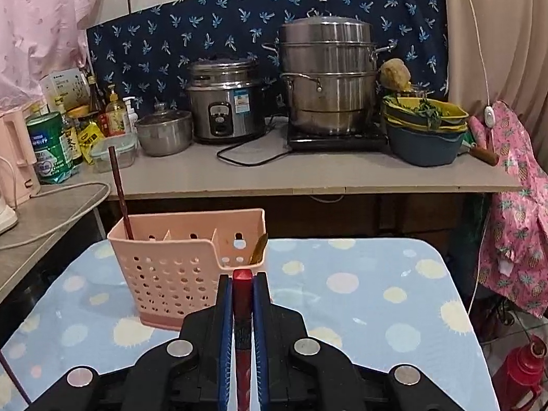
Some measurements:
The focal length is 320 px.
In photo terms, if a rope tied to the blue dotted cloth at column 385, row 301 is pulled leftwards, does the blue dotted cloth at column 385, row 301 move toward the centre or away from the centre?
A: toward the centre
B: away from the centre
A
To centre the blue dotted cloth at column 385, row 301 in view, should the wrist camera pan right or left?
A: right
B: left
A
